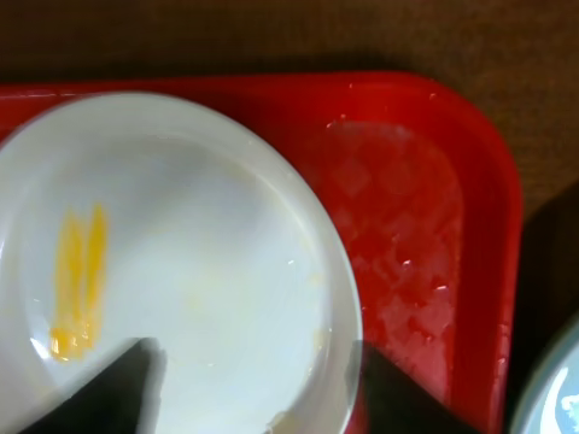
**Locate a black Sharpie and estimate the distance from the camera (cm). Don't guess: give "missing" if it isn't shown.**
missing

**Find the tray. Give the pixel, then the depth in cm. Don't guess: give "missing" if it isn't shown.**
x=413, y=181, 16 centimeters

